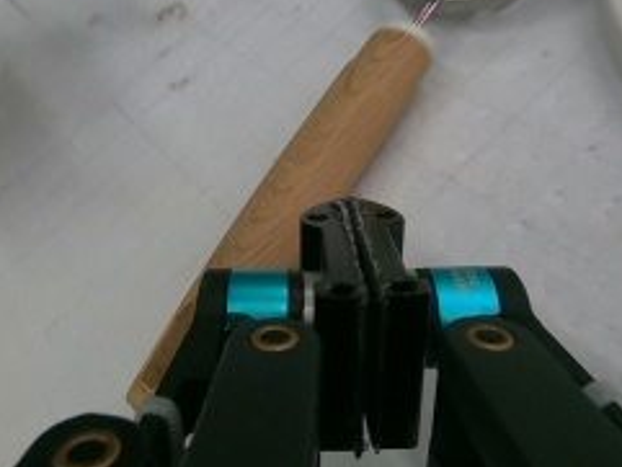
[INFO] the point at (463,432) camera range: 6.5 cm
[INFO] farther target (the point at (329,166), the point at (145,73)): The point at (145,73)
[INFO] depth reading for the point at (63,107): 24.0 cm
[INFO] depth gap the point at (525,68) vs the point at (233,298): 7.8 cm
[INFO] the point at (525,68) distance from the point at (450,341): 11.4 cm
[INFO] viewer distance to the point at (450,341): 6.7 cm
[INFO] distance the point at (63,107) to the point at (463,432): 23.0 cm
